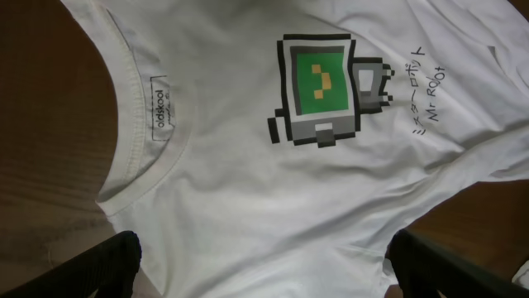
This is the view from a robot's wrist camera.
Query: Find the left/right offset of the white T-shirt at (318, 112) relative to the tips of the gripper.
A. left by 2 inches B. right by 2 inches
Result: B. right by 2 inches
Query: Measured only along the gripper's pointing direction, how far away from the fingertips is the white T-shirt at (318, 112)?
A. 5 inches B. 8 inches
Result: B. 8 inches
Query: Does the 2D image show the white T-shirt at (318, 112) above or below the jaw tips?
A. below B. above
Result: B. above
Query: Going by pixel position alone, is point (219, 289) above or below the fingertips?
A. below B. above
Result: A. below
